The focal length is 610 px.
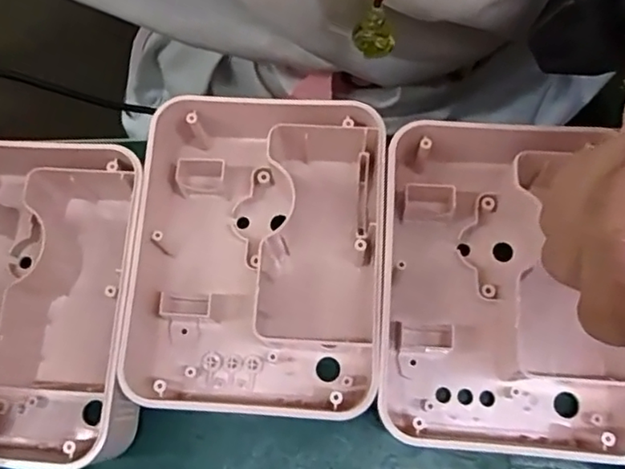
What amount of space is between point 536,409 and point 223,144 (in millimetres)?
181

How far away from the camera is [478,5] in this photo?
24.5 cm

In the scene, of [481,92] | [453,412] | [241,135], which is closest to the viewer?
[453,412]

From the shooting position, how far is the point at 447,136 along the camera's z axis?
286mm

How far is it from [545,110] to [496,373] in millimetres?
215

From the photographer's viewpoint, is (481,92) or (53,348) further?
(481,92)

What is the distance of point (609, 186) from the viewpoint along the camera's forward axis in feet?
0.45

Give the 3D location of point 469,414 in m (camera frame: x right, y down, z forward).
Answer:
(0.065, 0.075, 0.254)

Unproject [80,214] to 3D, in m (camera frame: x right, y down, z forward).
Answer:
(-0.109, -0.010, 0.286)

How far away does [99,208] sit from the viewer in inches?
11.19

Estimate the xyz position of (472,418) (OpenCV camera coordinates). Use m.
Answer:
(0.066, 0.076, 0.253)

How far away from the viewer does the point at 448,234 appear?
0.902 feet

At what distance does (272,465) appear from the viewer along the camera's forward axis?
25.7cm

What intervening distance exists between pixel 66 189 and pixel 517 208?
8.09 inches

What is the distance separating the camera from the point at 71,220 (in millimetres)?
287

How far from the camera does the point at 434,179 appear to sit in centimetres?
28.3

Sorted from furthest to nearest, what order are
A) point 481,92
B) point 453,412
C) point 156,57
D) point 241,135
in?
point 156,57
point 481,92
point 241,135
point 453,412

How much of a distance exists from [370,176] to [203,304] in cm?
9.4

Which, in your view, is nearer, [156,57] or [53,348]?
[53,348]

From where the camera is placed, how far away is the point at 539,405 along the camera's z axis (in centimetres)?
25.2

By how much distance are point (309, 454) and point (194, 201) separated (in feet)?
0.40

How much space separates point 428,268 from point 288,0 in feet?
0.43

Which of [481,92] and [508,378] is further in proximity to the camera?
[481,92]
